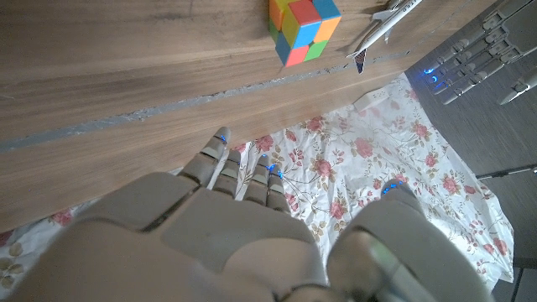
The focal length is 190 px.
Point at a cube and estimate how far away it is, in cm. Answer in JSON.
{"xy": [291, 55], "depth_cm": 19.5}
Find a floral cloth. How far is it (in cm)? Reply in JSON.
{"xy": [351, 149], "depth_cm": 66.5}
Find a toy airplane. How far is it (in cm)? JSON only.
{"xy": [387, 17], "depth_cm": 29.3}
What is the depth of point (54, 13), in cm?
12.1
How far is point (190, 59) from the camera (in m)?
0.20
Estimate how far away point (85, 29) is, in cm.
13.6
